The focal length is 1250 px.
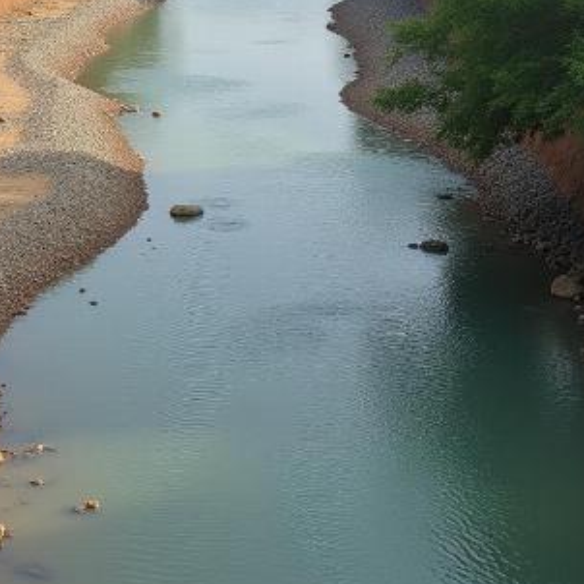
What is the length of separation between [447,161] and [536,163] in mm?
3221

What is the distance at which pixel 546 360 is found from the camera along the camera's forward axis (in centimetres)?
2345

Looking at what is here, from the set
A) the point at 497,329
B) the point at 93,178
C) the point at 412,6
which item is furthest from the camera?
the point at 412,6

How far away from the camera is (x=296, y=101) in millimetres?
41427

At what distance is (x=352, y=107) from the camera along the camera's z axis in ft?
133

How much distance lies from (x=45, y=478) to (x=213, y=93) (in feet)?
83.8

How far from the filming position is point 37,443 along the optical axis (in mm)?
19821

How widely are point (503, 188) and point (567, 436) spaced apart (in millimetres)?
12453

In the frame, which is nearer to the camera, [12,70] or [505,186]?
[505,186]

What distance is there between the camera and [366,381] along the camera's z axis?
2237 centimetres

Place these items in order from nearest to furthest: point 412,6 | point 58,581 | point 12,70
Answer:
point 58,581 < point 12,70 < point 412,6

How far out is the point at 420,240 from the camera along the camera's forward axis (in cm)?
2904

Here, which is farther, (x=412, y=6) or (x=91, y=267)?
(x=412, y=6)

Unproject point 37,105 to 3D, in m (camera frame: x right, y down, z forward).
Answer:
(-7.80, -5.72, 37.78)

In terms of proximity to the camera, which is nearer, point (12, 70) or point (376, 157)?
point (376, 157)

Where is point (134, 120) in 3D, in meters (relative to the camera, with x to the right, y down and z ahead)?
(-4.96, -5.39, 39.01)

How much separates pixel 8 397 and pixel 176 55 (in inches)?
1151

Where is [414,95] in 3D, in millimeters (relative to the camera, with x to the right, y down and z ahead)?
(2703, -4335, 27709)

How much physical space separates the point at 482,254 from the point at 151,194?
8.87 m

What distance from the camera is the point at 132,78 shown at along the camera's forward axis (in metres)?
44.7

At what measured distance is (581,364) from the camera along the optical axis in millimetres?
23153

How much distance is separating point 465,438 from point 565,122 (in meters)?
6.80

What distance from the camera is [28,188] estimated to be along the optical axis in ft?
100
